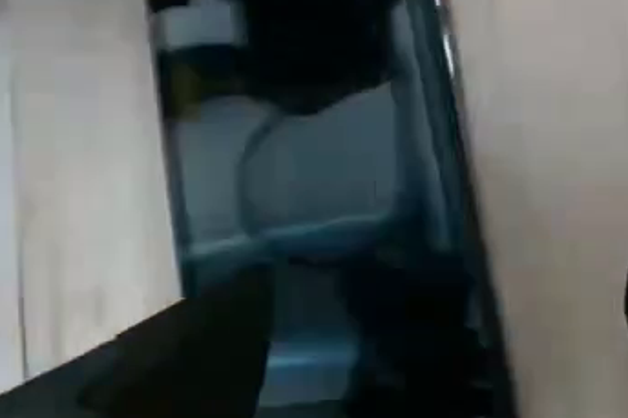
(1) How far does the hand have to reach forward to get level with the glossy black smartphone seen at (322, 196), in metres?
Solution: About 0.035 m.
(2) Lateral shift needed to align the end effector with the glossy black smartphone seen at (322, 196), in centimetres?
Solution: Left by 2.9 cm.
